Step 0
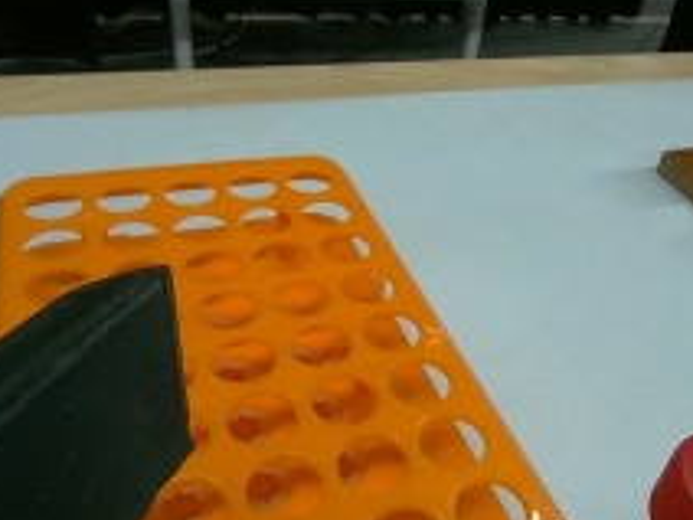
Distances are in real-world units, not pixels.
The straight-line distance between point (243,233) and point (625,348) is 16.4 centimetres.
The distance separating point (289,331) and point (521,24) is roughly 252.1 centimetres.
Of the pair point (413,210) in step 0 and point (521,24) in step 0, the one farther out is point (521,24) in step 0.
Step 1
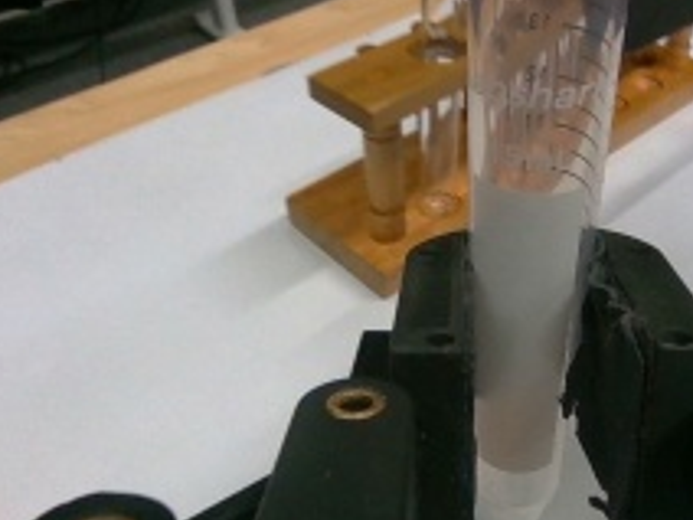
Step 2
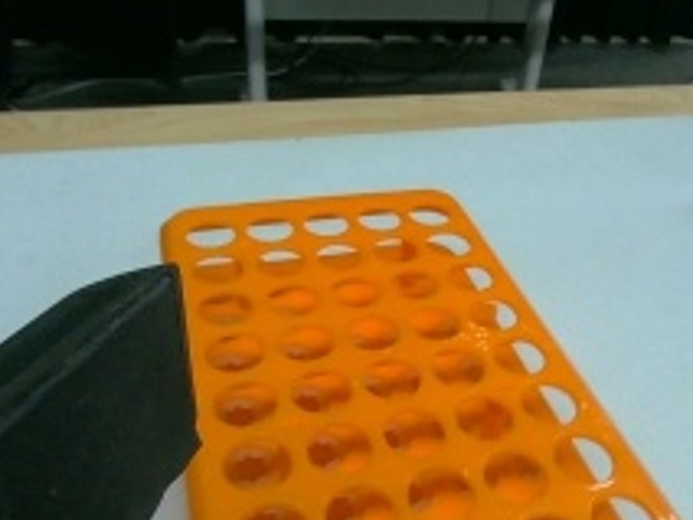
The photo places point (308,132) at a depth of 50.8 centimetres.
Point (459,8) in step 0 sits 235.3 centimetres from the camera.
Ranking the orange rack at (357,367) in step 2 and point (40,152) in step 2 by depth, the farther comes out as point (40,152) in step 2.
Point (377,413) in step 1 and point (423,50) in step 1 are 21.1 centimetres apart.
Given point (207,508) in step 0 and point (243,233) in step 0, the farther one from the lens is point (243,233) in step 0.
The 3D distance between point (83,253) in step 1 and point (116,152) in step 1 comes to 7.7 centimetres.
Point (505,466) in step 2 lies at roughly 20.0 centimetres from the camera.
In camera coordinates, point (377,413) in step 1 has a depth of 6.8 centimetres.
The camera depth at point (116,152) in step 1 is 38.5 centimetres.
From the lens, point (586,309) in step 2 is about 33.2 centimetres away.
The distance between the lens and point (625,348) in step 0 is 28.9 centimetres.
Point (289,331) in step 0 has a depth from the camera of 21.7 centimetres.
